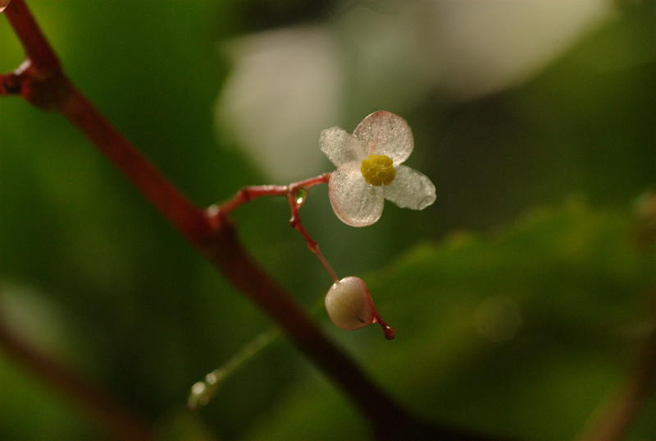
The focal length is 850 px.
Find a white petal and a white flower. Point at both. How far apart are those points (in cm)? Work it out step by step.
White petal: at (354, 196), depth ≈ 9.7 cm
White flower: at (373, 169), depth ≈ 10.0 cm
Gap across the image ≈ 0.4 cm
Depth gap = 10.0 - 9.7 = 0.3 cm
Distance = sqrt(gap across the image^2 + depth gap^2) = sqrt(0.4^2 + 0.3^2) = 0.5 cm
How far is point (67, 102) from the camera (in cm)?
11.2
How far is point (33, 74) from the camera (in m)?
0.110
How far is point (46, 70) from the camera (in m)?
0.110
